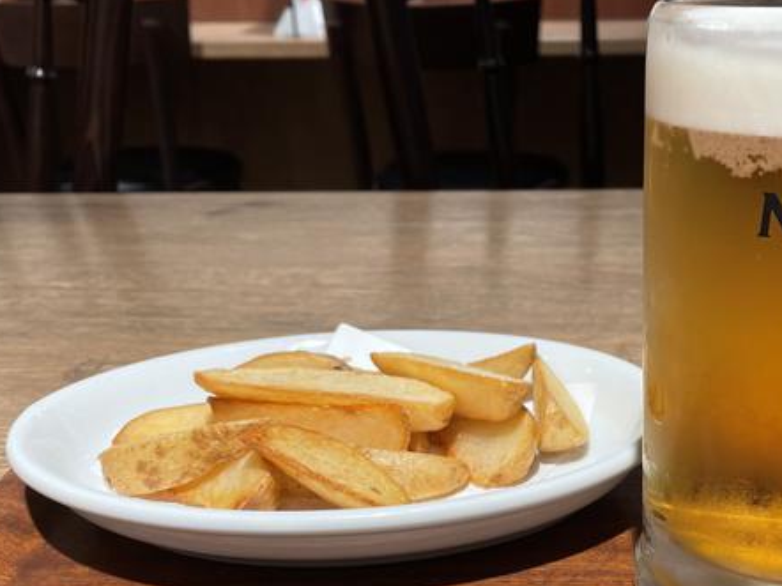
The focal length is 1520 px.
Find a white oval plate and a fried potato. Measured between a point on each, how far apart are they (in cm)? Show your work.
White oval plate: at (319, 533), depth ≈ 36.6 cm
Fried potato: at (331, 390), depth ≈ 40.8 cm
Difference in the image plane ≈ 3.5 cm
Depth difference = 40.8 − 36.6 = 4.2 cm
Straight-line distance = √(difference in the image plane² + depth difference²) = √(3.5² + 4.2²) = 5.5 cm
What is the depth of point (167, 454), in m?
0.403
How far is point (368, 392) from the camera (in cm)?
40.7
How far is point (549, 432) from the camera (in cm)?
42.5
